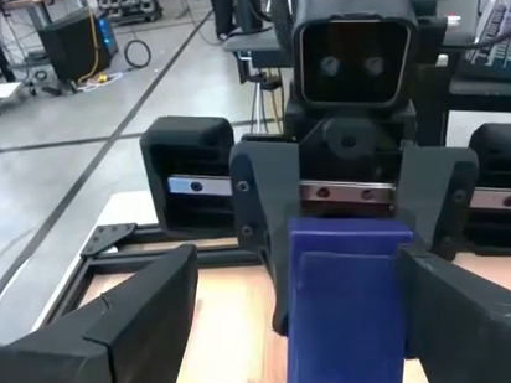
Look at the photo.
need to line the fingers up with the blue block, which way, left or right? Right.
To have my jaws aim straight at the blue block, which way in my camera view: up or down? Down.
